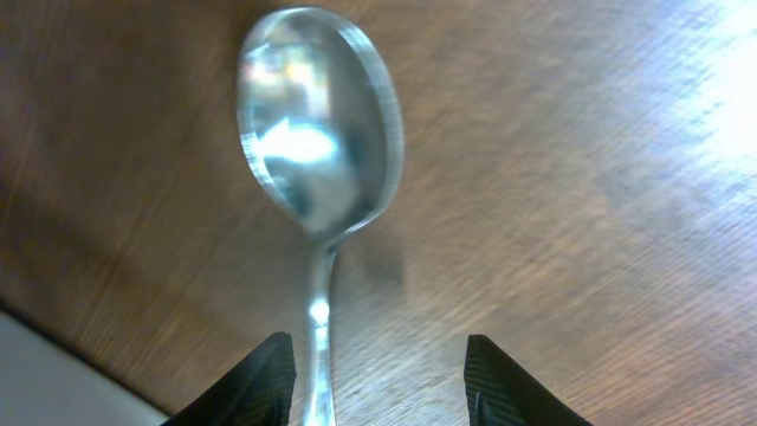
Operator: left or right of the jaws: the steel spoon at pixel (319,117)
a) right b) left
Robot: b)
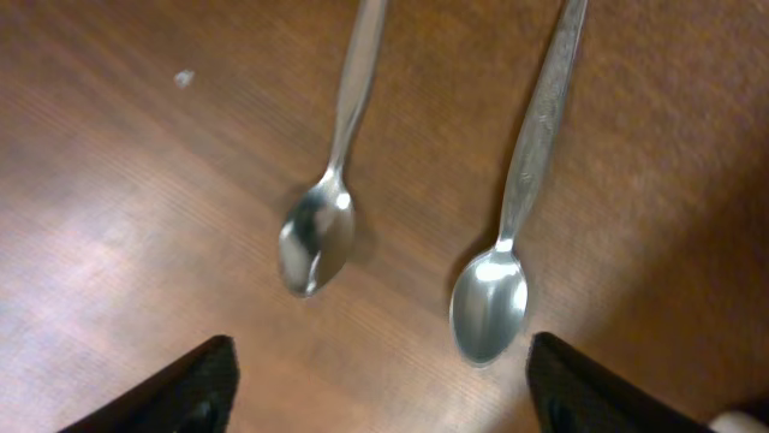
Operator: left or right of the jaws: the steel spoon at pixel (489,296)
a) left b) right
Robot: b)
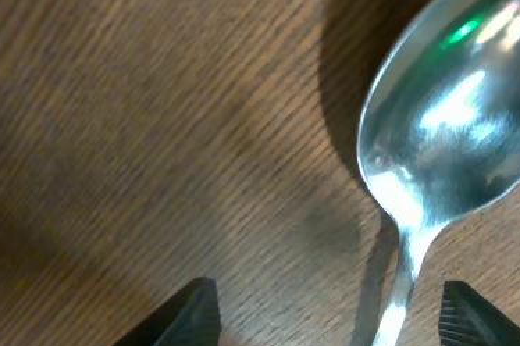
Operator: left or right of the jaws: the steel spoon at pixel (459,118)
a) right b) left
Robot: a)
